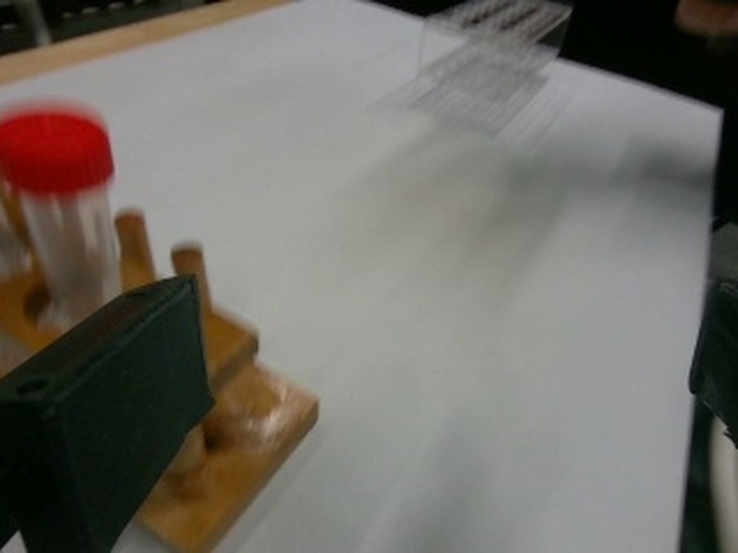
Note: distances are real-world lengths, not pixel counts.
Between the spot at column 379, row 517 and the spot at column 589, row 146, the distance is fourteen inches.
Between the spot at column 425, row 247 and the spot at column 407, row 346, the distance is three inches.
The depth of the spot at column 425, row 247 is twelve inches.
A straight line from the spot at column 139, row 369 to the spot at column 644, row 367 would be ten inches long.
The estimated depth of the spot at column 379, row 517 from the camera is seven inches.
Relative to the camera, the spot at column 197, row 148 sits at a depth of fourteen inches.
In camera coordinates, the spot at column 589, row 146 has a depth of sixteen inches.
